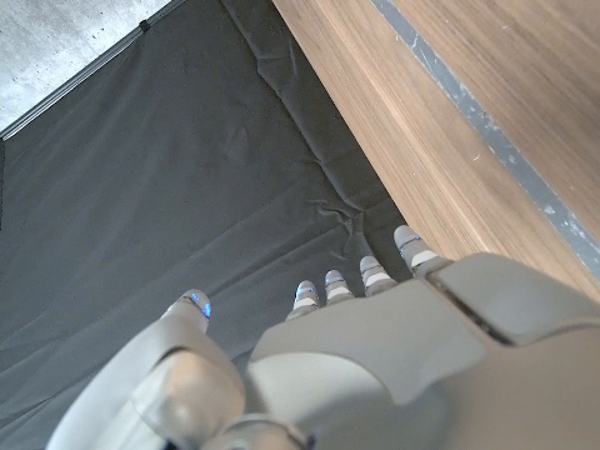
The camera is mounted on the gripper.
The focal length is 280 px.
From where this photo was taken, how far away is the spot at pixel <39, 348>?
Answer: 0.534 m
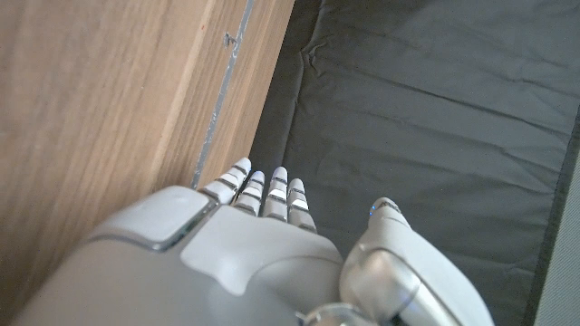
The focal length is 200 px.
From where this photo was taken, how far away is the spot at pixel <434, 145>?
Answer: 0.560 m
